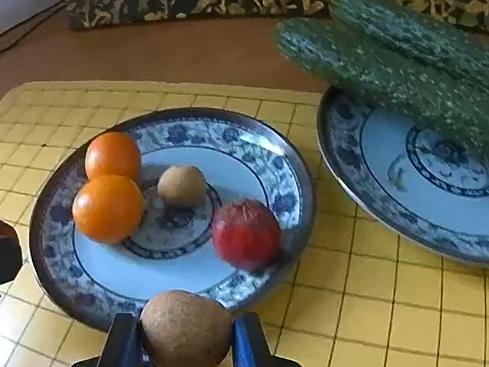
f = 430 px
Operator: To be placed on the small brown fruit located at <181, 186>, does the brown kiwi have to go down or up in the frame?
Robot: Up
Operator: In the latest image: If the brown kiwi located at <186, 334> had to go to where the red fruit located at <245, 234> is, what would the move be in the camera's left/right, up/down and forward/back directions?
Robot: 2 cm right, 2 cm up, 6 cm forward
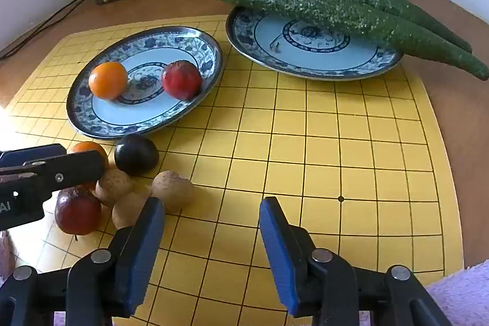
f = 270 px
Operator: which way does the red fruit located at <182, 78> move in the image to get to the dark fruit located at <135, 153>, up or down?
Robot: Down
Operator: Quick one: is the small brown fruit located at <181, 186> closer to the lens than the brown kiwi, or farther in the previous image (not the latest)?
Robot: Farther
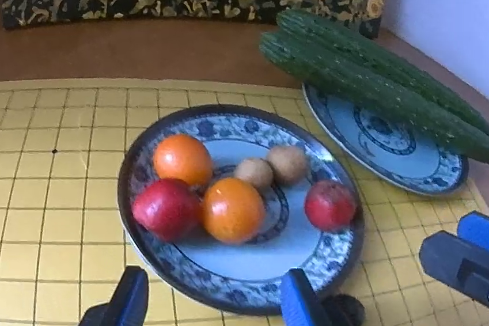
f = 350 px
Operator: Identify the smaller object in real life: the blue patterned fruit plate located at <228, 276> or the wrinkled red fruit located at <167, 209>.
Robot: The wrinkled red fruit
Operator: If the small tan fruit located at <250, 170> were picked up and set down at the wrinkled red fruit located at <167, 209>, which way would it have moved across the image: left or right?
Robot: Left
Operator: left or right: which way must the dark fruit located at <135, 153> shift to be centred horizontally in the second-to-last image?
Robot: Right
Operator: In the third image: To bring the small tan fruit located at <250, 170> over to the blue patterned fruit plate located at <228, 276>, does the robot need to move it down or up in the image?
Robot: Down
